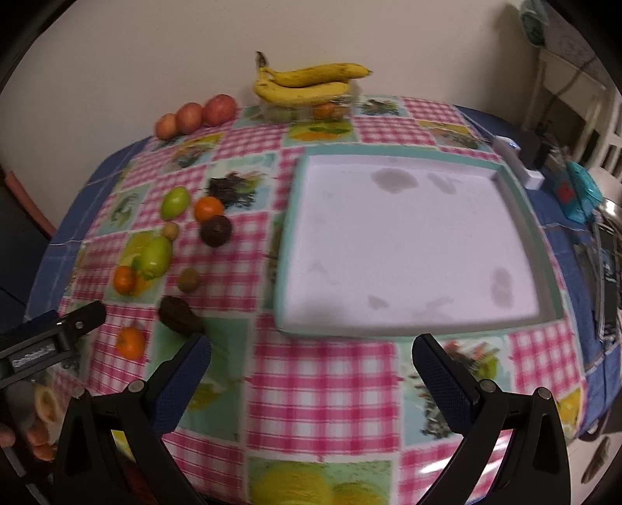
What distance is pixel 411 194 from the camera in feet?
0.840

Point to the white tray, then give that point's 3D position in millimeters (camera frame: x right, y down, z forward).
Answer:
(408, 249), at (98, -18, 221)

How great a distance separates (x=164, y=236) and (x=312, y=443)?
0.263 meters

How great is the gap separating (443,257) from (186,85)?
2.134 ft

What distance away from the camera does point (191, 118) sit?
1.330ft

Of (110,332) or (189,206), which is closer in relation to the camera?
(110,332)

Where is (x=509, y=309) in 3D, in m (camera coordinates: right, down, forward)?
(0.201, 0.042, 0.175)

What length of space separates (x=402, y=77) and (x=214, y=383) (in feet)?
2.077

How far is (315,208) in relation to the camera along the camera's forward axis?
25.9 cm

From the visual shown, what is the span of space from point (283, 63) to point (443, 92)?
376mm

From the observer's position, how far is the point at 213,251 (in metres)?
0.253

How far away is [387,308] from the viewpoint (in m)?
0.196

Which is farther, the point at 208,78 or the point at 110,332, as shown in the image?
the point at 208,78

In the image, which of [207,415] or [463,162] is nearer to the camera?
[207,415]

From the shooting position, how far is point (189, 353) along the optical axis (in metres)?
0.082

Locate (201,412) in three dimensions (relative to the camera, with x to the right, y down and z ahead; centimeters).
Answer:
(-9.5, 12.7, 16.5)

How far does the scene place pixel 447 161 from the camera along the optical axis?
0.257 m

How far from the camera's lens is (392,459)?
0.129 metres
